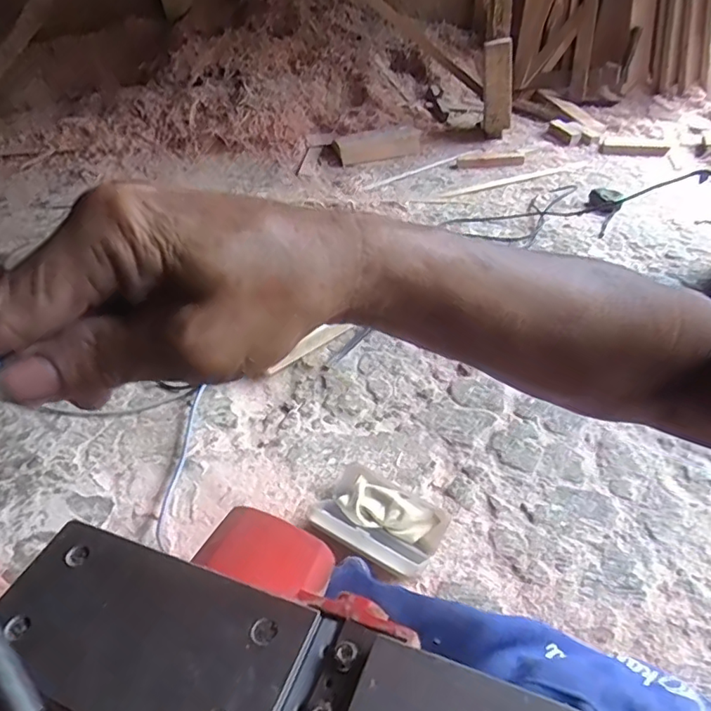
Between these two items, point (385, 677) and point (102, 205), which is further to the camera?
point (385, 677)

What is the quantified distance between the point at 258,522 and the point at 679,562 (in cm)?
58.7

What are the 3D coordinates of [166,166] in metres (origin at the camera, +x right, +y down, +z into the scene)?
(-0.573, -0.573, 1.698)

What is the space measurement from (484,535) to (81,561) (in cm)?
53.7

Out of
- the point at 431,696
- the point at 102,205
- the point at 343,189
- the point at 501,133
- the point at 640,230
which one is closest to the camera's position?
the point at 102,205

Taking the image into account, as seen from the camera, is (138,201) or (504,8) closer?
(138,201)

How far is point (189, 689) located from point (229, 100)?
1747mm

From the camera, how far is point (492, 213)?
4.560ft

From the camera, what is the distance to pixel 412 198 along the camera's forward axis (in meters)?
1.489

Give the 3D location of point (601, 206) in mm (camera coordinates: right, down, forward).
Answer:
(595, -360, 1355)

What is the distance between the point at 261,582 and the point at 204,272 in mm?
194

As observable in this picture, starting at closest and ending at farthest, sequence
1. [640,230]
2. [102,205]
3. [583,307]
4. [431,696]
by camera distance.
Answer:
[102,205] < [431,696] < [583,307] < [640,230]

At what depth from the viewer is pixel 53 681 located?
0.247 meters

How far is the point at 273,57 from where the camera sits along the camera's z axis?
1.804 metres

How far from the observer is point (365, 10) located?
73.10 inches

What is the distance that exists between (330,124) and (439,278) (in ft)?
5.470

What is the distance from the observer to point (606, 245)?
1281 mm

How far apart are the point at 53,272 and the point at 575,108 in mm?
2017

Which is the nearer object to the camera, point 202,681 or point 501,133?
point 202,681

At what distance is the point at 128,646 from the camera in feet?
0.843

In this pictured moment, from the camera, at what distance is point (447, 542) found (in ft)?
2.343

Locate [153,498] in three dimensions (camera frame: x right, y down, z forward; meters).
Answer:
(-0.275, 0.195, 0.764)

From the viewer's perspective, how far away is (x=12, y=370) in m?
0.179
